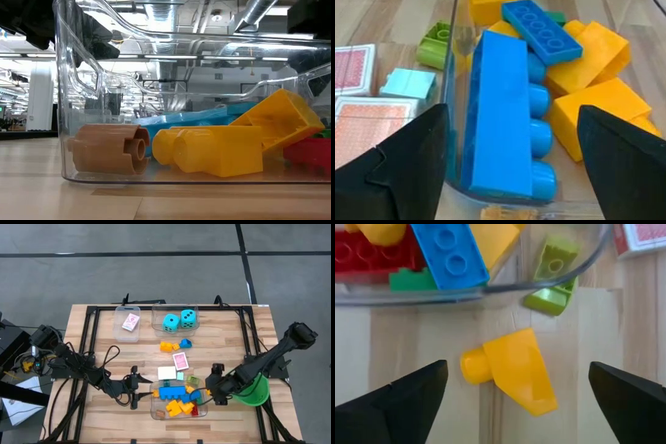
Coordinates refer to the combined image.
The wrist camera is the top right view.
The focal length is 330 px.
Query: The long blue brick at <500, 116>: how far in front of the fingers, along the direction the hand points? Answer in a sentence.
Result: In the pointing direction, the distance still to close between the jaws and the long blue brick at <500, 116> is 9.8 centimeters.
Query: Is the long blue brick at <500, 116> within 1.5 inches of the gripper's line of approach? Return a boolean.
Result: false
